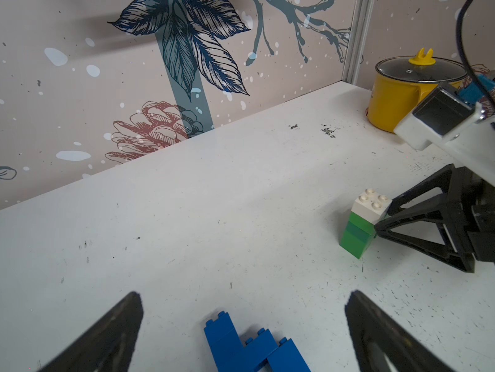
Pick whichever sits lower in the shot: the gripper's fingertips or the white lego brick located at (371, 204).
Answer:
The gripper's fingertips.
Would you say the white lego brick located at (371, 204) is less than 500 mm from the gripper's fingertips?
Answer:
Yes.
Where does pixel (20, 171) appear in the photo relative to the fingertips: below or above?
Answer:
Above.
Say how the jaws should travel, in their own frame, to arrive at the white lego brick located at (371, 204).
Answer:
Right: 158 mm, down: 52 mm, forward: 155 mm.
